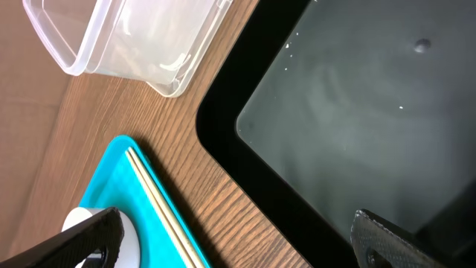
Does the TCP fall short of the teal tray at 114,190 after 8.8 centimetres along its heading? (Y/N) Y
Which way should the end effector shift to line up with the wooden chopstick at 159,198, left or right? left
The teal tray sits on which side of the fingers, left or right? left
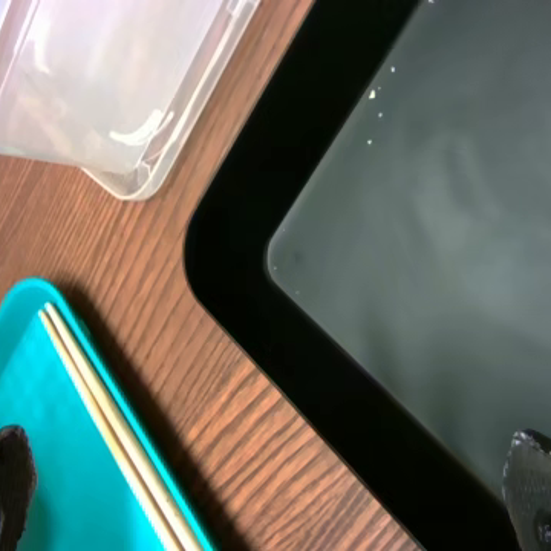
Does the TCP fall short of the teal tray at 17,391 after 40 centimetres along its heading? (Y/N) N
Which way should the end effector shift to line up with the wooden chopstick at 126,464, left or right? left
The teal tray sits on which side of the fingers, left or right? left
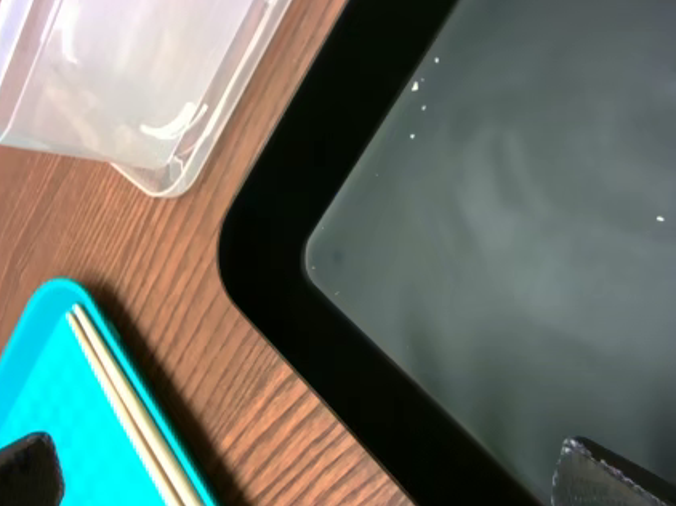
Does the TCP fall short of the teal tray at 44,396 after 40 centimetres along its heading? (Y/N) N
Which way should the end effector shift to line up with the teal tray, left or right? left
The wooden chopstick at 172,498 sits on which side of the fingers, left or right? left
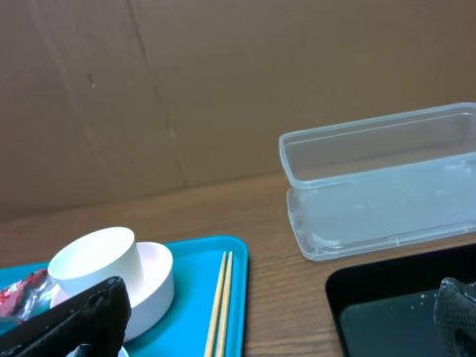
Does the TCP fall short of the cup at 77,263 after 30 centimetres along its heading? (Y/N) N
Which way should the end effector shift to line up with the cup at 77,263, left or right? left
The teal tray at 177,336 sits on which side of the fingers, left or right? left
